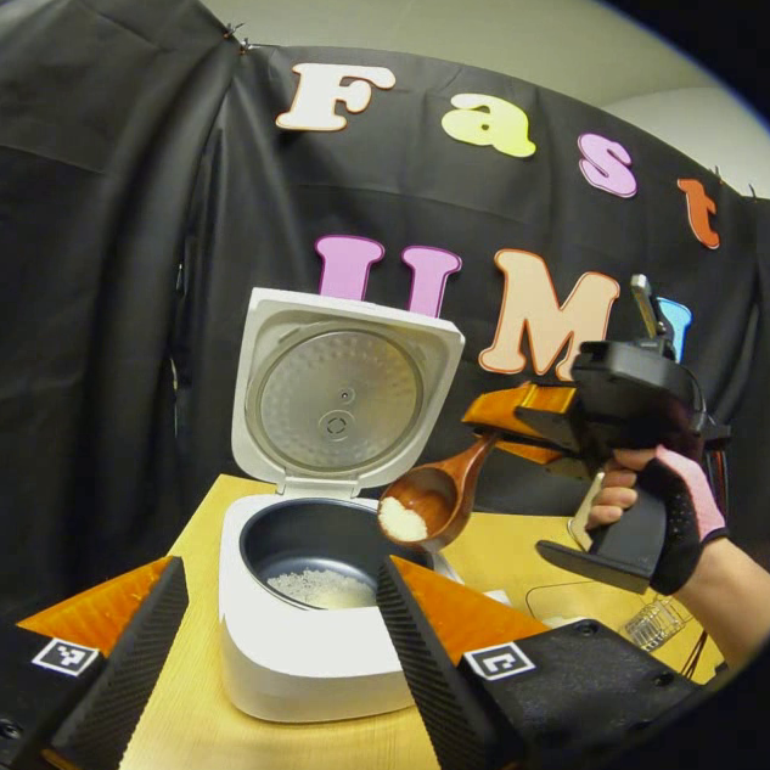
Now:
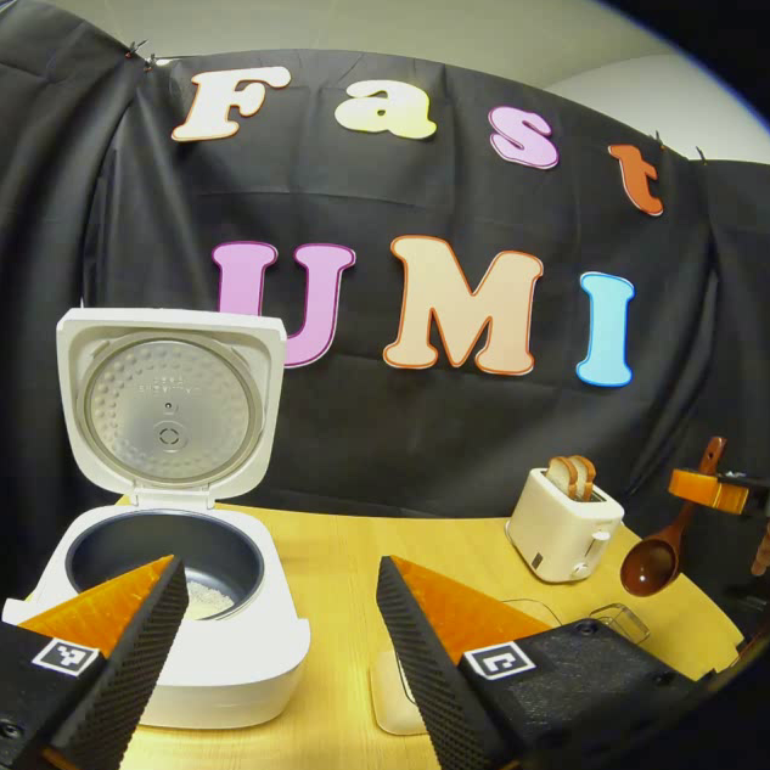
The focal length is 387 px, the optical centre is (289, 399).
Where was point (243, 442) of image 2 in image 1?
[401, 435]
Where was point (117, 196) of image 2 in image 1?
[224, 176]
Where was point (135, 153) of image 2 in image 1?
[239, 135]
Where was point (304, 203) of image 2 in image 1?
[412, 206]
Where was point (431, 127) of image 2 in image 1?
[531, 147]
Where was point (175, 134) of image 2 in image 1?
[280, 121]
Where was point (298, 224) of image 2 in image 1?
[406, 225]
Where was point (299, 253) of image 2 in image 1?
[407, 254]
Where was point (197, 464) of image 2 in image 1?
[354, 454]
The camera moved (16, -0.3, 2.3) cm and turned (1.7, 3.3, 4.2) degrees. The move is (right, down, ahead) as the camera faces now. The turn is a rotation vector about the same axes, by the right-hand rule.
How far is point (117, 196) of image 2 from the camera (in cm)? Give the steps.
Match in image 1: (224, 176)
Lens distortion: too large to triangulate
Depth ≈ 69.9 cm
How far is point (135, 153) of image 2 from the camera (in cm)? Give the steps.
Match in image 1: (239, 135)
Lens distortion: too large to triangulate
Depth ≈ 70.4 cm
